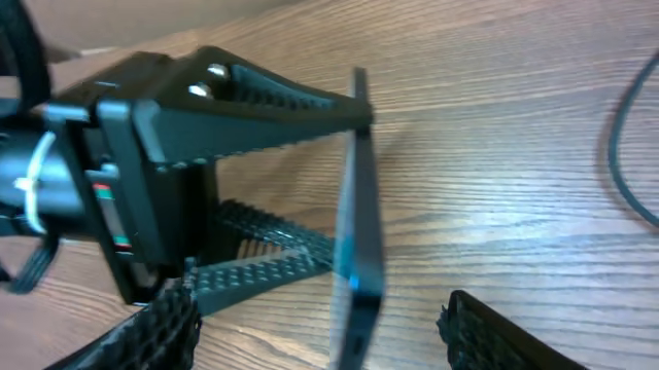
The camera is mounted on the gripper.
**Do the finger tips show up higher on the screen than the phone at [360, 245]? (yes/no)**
No

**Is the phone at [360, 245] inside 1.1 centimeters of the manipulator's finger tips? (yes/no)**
No

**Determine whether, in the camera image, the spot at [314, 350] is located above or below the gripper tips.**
Below

